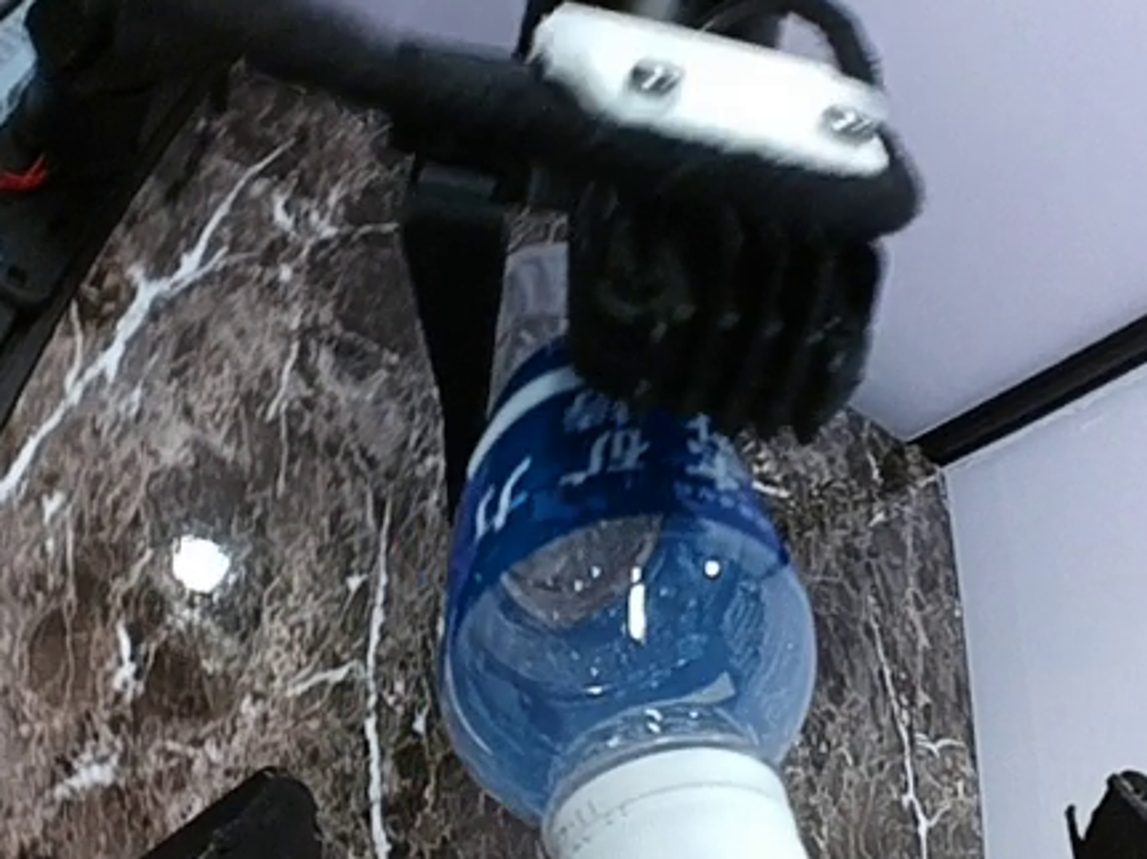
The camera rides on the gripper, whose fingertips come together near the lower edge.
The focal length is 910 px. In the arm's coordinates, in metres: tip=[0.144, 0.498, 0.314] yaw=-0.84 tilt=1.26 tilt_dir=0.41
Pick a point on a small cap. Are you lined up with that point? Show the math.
Small cap: pixel (679, 857)
Spot straight below the gripper: (702, 835)
Gap right in the image ≈ -0.004 m
Gap up in the image ≈ -0.003 m
Image right, in the arm's axes = (cos(yaw), sin(yaw)) = (cos(-0.84), sin(-0.84)) = (0.667, -0.745)
Image up, in the arm's axes = (-sin(yaw), cos(yaw)) = (0.745, 0.667)
Move = gap right · image right + gap up · image up = -0.004 · (0.667, -0.745) + (-0.003) · (0.745, 0.667) = (-0.005, 0.001) m
New position = tip + move = (0.144, 0.498) + (-0.005, 0.001) = (0.139, 0.499) m
Length of the move = √((-0.005)² + 0.001²) = 0.005 m
Lined up (within 0.02 m)? 0.005 < 0.02, so yes
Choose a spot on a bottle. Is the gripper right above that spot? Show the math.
Bottle: pixel (626, 650)
Spot straight below the gripper: (702, 835)
Gap right in the image ≈ 0.001 m
Gap up in the image ≈ 0.028 m
Image right, in the arm's axes = (cos(yaw), sin(yaw)) = (cos(-0.84), sin(-0.84)) = (0.667, -0.745)
Image up, in the arm's axes = (-sin(yaw), cos(yaw)) = (0.745, 0.667)
Move = gap right · image right + gap up · image up = 0.001 · (0.667, -0.745) + 0.028 · (0.745, 0.667) = (0.022, 0.018) m
New position = tip + move = (0.144, 0.498) + (0.022, 0.018) = (0.166, 0.516) m
Length of the move = √(0.022² + 0.018²) = 0.028 m
Lined up (within 0.02 m)? 0.028 ≥ 0.02, so no
